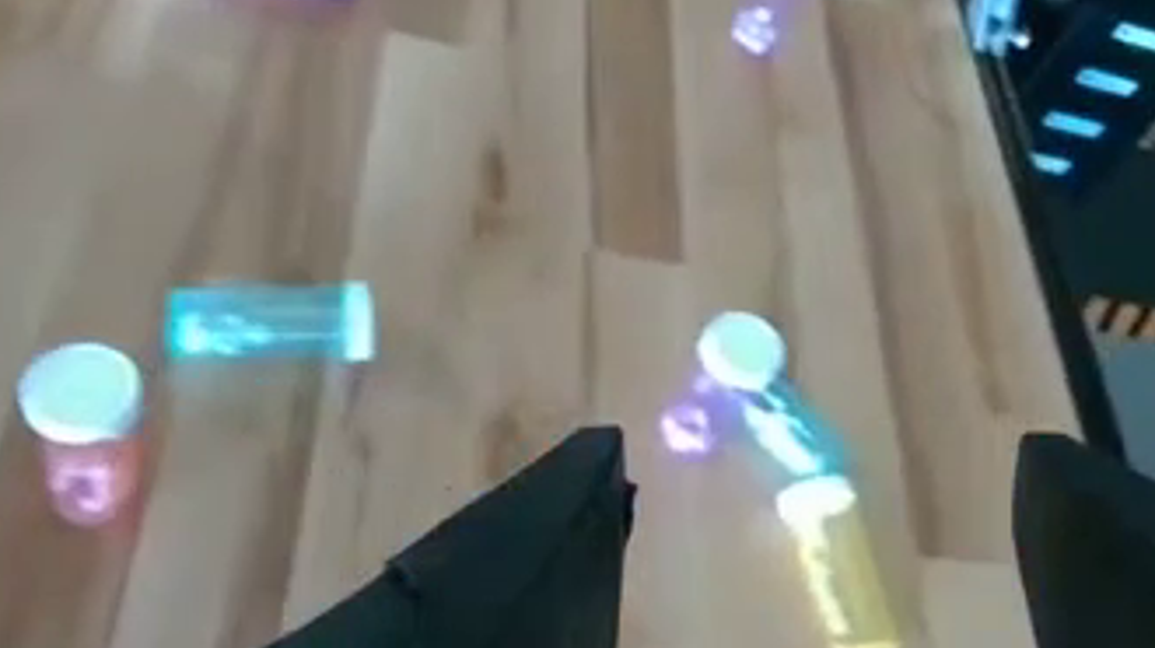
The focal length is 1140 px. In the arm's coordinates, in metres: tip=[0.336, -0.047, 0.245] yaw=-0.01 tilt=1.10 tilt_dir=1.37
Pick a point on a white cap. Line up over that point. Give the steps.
White cap: at (82, 380)
Going straight down, the gripper lands: below the picture
Gap right in the picture ≈ -0.120 m
Gap up in the picture ≈ 0.117 m
Picture right, in the arm's axes = (cos(yaw), sin(yaw)) = (cos(-0.01), sin(-0.01)) = (1.000, -0.010)
Picture up, in the arm's axes = (-sin(yaw), cos(yaw)) = (0.010, 1.000)
Move = gap right × picture right + gap up × picture up = -0.120 × (1.000, -0.010) + 0.117 × (0.010, 1.000) = (-0.119, 0.118) m
Goal = tip + move = (0.336, -0.047) + (-0.119, 0.118) = (0.217, 0.071) m
Length of the move = √((-0.119)² + 0.118²) = 0.168 m
Lined up before the move (within 0.02 m)? 0.168 ≥ 0.02, so no
